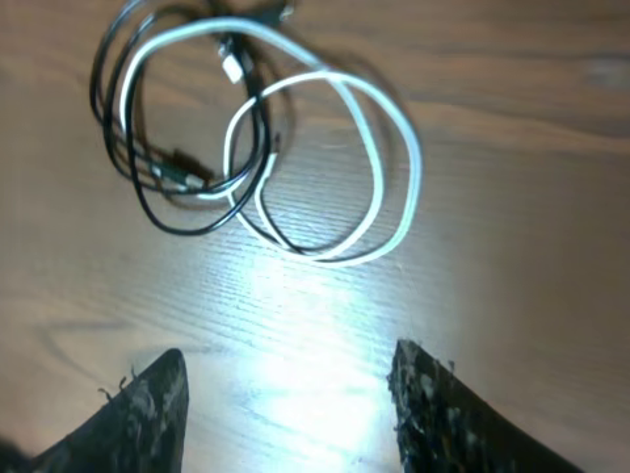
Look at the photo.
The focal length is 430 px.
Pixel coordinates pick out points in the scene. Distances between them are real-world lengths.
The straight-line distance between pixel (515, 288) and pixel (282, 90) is 0.188 m.
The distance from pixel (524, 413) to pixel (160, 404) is 0.292 m.
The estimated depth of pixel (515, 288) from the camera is 0.271 m.
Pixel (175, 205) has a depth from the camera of 0.301 m.
